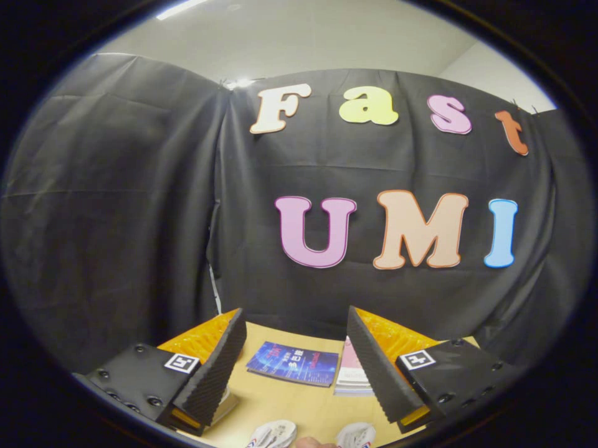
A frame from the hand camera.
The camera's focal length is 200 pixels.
Question: Depth of the spot at (x=389, y=157) minus depth of the blue booklet @ (x=293, y=363)?
A: 66mm B: 110mm C: 300mm D: 181mm
Answer: D

Question: Figure out whether the spot at (x=347, y=354) or the small square tag @ (x=182, y=363) is nearer the camera.
A: the spot at (x=347, y=354) B: the small square tag @ (x=182, y=363)
Answer: B

Question: What is the Euclidean distance between the blue booklet @ (x=293, y=363) and the spot at (x=210, y=240)?
A: 648mm B: 101mm C: 187mm D: 348mm
Answer: A

